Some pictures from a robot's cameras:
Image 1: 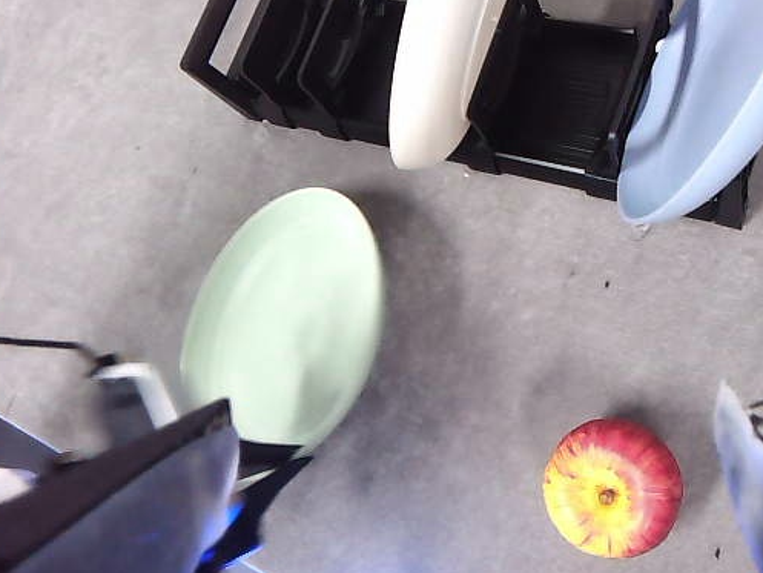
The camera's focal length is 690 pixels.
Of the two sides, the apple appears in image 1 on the right.
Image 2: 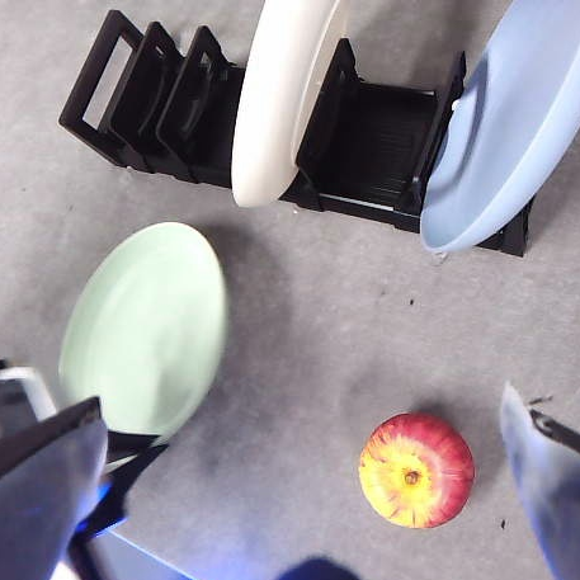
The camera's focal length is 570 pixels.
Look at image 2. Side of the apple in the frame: right.
